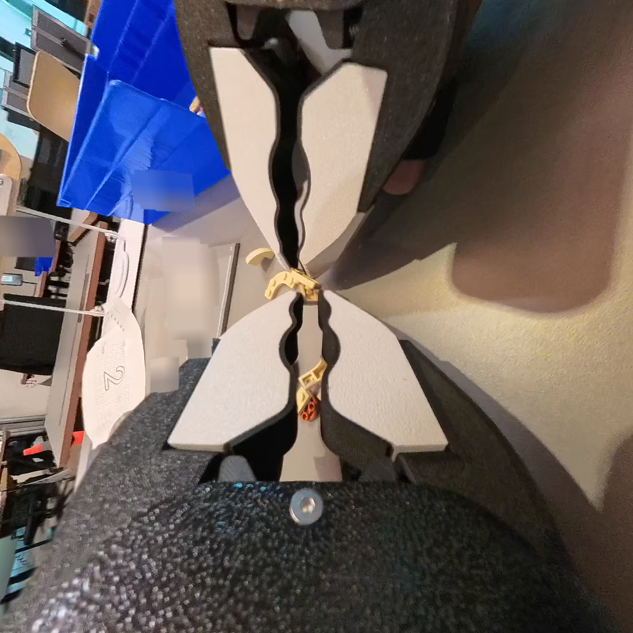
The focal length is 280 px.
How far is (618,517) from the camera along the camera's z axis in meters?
0.080

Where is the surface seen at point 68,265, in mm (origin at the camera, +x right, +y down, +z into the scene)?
(-2993, -625, 3277)

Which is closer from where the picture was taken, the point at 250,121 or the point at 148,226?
the point at 250,121

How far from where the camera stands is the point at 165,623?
0.121ft

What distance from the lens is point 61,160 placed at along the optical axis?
5.914 ft

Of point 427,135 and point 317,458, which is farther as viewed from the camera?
point 317,458

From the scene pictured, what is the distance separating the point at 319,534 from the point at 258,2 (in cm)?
12.7

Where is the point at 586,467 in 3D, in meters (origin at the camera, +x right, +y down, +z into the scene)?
(0.082, 0.046, 0.086)

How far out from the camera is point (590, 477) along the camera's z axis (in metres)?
0.085

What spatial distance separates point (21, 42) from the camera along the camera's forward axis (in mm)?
4876

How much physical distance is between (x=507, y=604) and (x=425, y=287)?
10.4cm

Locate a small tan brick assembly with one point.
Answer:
[291,281]

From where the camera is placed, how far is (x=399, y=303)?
13.3cm

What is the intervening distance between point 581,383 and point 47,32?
326.8 centimetres

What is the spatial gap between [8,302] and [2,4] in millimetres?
8070

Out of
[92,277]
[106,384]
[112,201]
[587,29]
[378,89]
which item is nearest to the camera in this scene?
[378,89]

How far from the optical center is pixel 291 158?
0.120 metres

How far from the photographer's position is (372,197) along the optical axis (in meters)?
0.099
